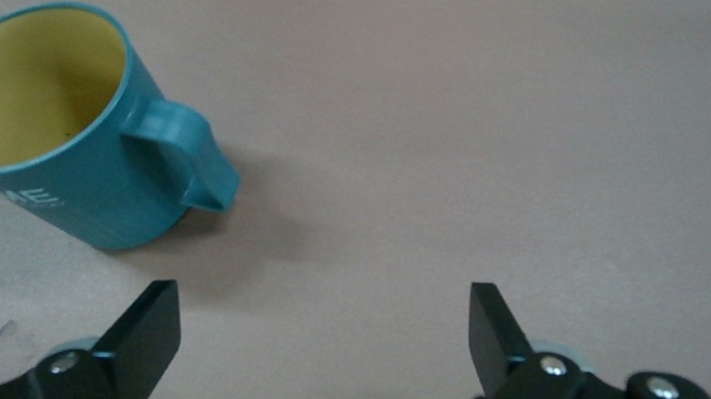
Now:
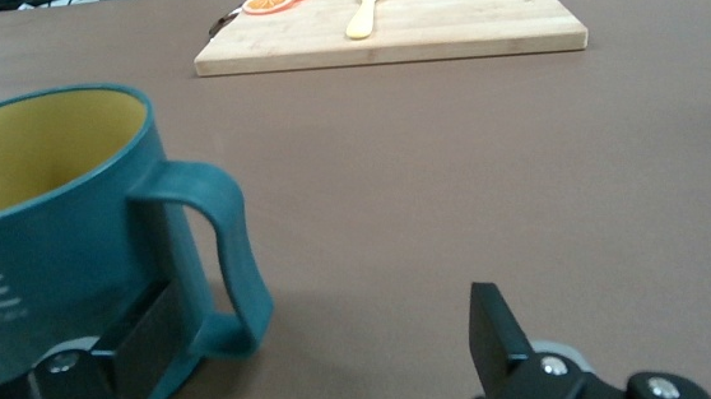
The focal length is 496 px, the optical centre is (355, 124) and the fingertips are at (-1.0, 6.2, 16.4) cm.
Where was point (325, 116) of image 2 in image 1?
out of view
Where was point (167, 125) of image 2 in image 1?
out of view
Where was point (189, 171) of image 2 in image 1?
[165, 113]
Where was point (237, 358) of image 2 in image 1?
[214, 211]
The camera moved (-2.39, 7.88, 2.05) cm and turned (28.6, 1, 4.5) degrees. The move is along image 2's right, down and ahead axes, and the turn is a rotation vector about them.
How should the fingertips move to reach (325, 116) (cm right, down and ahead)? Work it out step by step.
Match in image 1: out of view, so can't triangulate
Depth by eye: about 34.9 cm
Right of the camera = (x - centre x) * depth / focal length = (325 - 355) * 34.9 / 496 = -2.1 cm
Down from the camera = (y - centre y) * depth / focal length = (116 - 124) * 34.9 / 496 = -0.6 cm
Offset = (right, down, depth) - fingertips = (-2.1, -0.6, 34.9) - (-1.0, 6.2, 16.4) = (-1.1, -6.8, 18.5) cm
Would the fingertips close on that exact spot? no
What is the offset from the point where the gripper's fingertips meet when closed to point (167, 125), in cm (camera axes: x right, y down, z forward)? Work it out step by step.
Match in image 1: out of view, so can't triangulate
Depth by eye: about 36.4 cm
Right of the camera = (x - centre x) * depth / focal length = (167 - 355) * 36.4 / 496 = -13.8 cm
Down from the camera = (y - centre y) * depth / focal length = (125 - 124) * 36.4 / 496 = 0.1 cm
Offset = (right, down, depth) - fingertips = (-13.8, 0.1, 36.4) - (-1.0, 6.2, 16.4) = (-12.8, -6.1, 20.0) cm
Would the fingertips close on that exact spot? no
